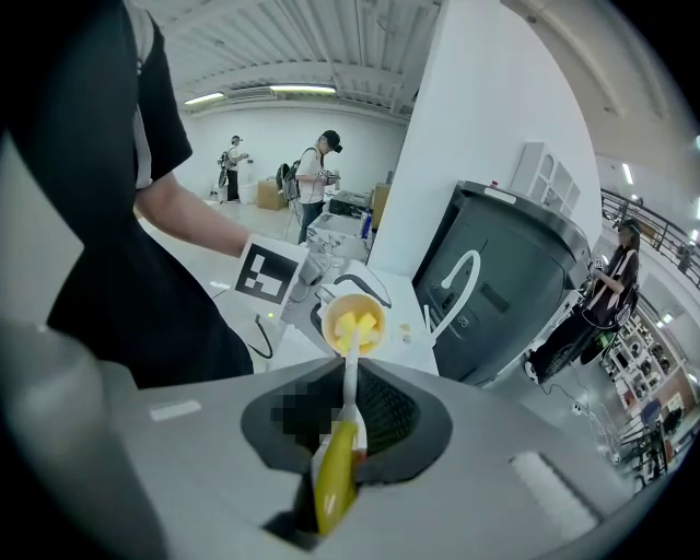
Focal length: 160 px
Is it the spot at pixel (287, 270) or the spot at pixel (273, 197) that's closer to the camera?
That's the spot at pixel (287, 270).
Which of these is closer to the viewer: the spot at pixel (405, 341) or the spot at pixel (272, 209)?
Pretty sure it's the spot at pixel (405, 341).
I want to know how far the spot at pixel (342, 166) is from the camera. Roughly is fine.
That's 3395 mm.
Report the depth value at the spot at pixel (452, 203). Roughly is fine.
I'd say 627 mm.
